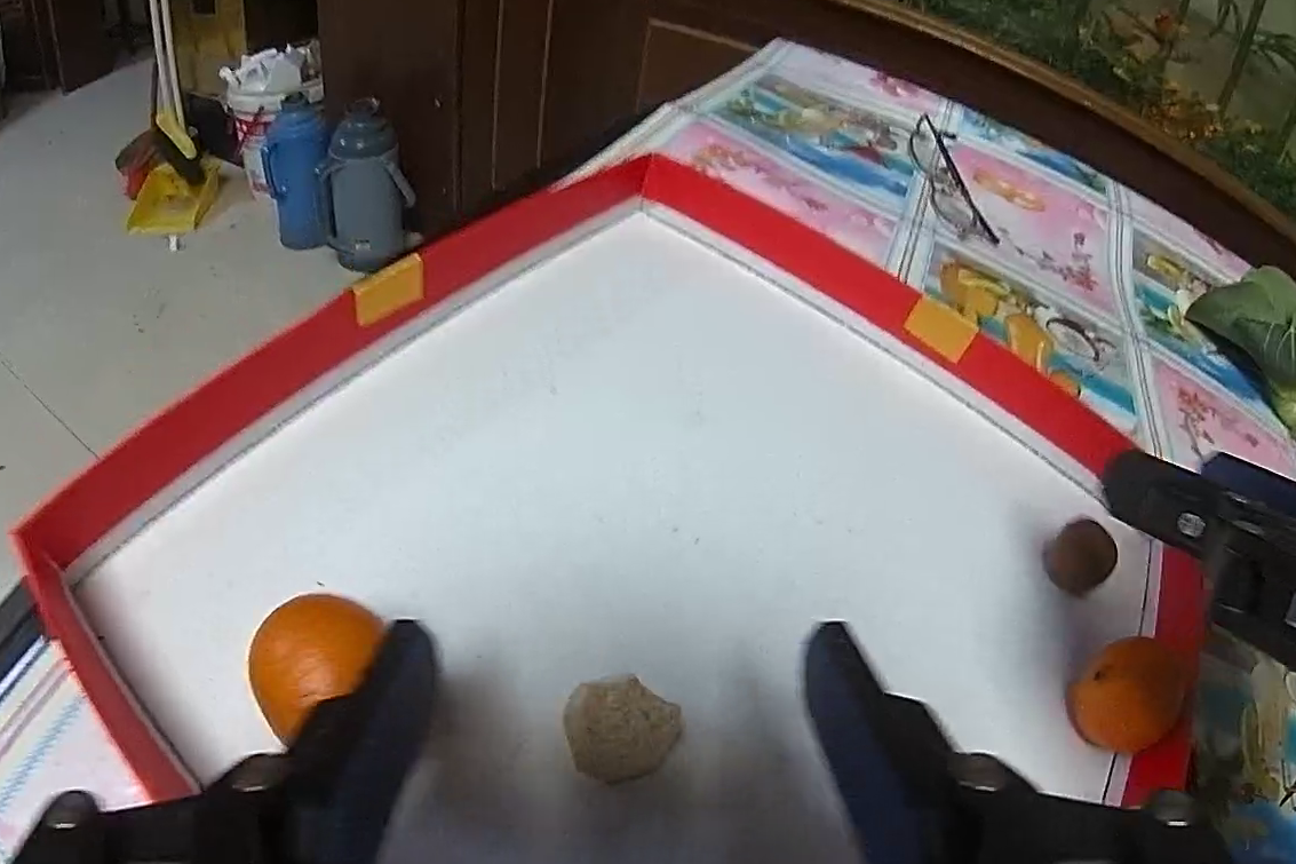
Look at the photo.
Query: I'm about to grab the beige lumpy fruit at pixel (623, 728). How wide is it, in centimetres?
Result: 2.3 cm.
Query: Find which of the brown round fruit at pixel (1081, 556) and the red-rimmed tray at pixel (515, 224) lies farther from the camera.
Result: The red-rimmed tray.
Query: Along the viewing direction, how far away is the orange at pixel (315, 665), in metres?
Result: 0.116 m.
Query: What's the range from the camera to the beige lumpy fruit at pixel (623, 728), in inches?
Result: 5.0 in.
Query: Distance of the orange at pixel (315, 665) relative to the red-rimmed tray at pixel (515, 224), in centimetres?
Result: 15.4 cm.
